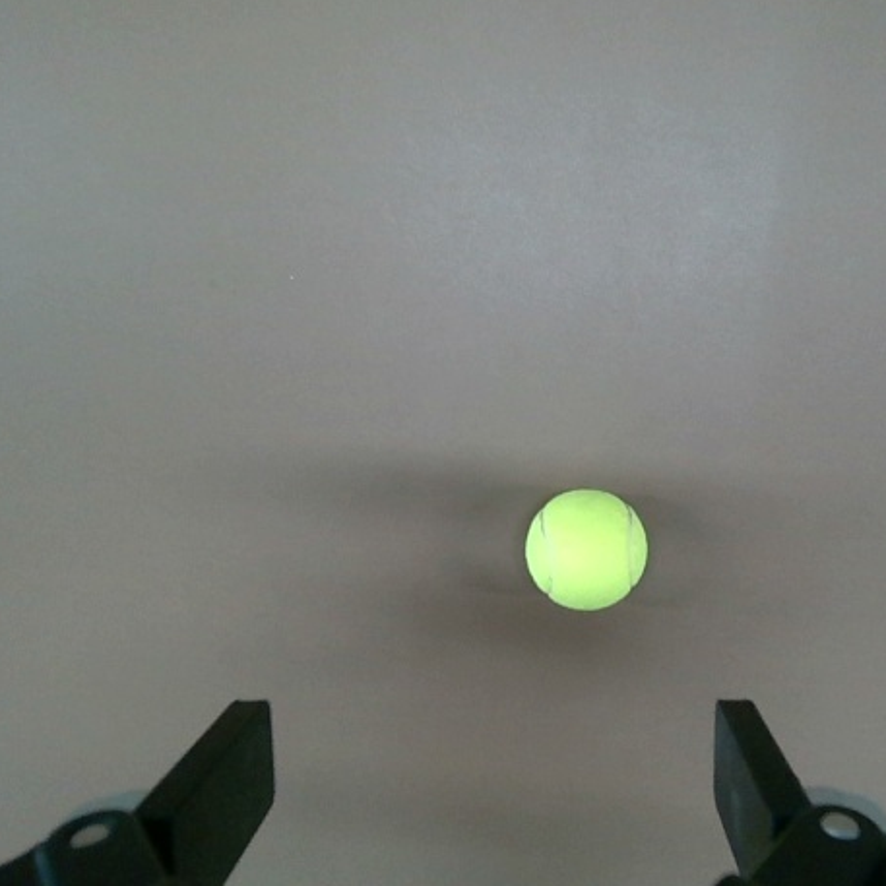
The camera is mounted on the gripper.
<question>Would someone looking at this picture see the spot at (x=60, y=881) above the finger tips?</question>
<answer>No</answer>
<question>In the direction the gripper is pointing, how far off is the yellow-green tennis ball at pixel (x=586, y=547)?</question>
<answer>Around 22.5 cm</answer>
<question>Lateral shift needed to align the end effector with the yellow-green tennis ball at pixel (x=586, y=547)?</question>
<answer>Right by 3.2 cm</answer>
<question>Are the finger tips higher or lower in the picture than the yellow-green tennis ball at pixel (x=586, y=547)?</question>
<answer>Lower</answer>
